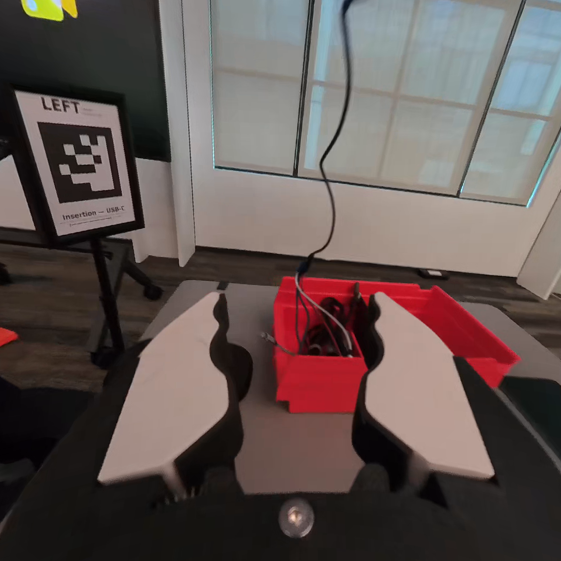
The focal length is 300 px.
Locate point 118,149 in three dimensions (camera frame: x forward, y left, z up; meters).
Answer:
(0.786, 0.383, 0.308)

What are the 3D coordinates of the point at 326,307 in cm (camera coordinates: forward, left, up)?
(50.6, -8.1, -5.0)

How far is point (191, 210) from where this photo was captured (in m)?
2.79

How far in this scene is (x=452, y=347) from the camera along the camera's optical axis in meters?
0.45

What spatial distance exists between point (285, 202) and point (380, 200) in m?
0.87

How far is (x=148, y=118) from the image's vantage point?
4.050 ft

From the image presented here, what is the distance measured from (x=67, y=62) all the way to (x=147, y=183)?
4.391 ft

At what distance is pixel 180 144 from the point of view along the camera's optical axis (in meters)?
2.44

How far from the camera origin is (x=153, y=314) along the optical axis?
6.114 ft

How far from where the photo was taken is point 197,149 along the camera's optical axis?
266.6 centimetres

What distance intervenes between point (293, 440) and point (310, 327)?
23.2 centimetres

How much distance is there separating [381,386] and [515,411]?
46.9 cm

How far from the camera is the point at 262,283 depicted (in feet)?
8.02

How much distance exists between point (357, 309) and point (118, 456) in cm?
48.1

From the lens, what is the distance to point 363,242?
293.1 centimetres

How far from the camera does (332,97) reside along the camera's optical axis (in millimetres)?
2569

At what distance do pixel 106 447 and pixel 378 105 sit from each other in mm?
3045

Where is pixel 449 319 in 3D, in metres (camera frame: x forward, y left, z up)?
(0.467, -0.282, -0.066)
